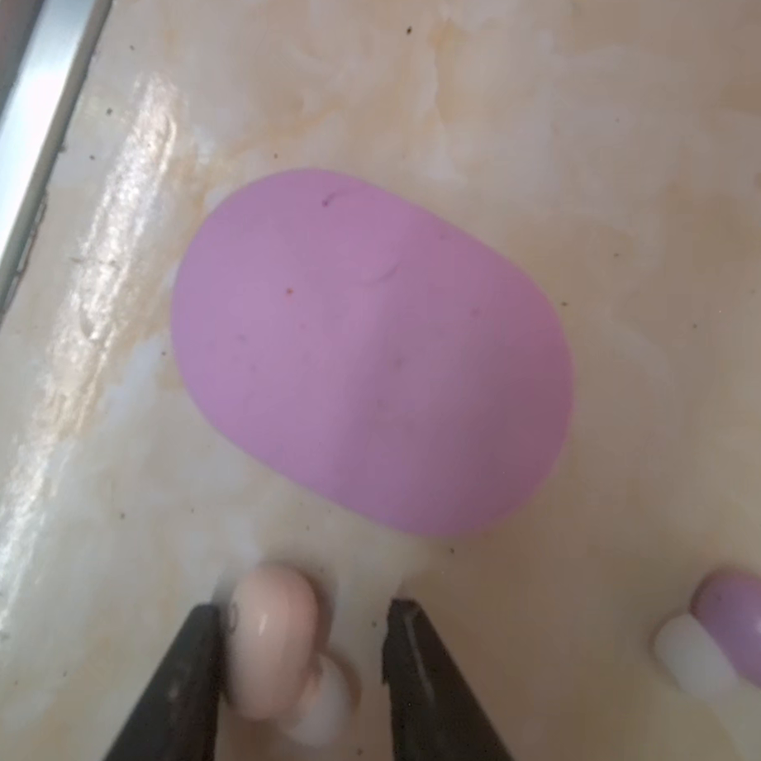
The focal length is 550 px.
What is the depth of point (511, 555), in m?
0.10
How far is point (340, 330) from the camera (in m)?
0.08
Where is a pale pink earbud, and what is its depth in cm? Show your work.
Location: (287, 682)
Edge pixels: (245, 576), (308, 744)
Span in pixels = sqrt((308 - 245)^2 + (744 - 576)^2) = 179 px
Physical span: about 2.9 cm
Distance = focal length * physical span / span in pixels = 550 * 2.9 / 179 = 8.9 cm
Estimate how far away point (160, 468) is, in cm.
10.0
